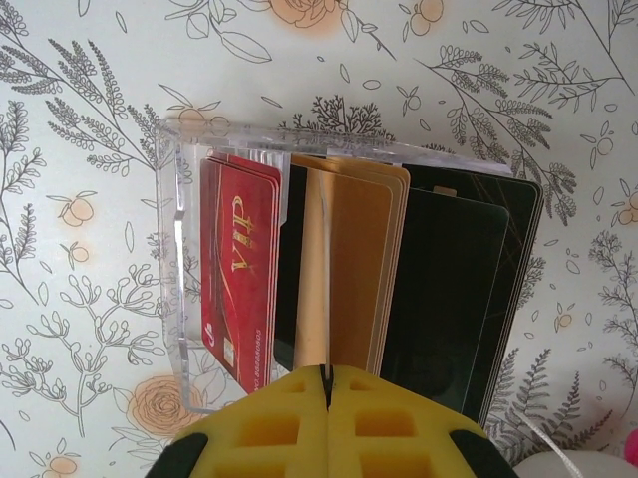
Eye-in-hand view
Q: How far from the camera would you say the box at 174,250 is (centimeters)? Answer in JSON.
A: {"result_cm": 17.3}
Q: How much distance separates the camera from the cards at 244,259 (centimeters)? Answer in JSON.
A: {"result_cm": 13.7}
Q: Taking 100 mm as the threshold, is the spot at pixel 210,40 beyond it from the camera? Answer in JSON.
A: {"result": true}
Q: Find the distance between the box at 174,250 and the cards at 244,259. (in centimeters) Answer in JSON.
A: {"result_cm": 5.3}
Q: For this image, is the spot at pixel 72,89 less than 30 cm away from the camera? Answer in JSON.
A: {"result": true}
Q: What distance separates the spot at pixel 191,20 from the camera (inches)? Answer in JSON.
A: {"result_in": 5.8}
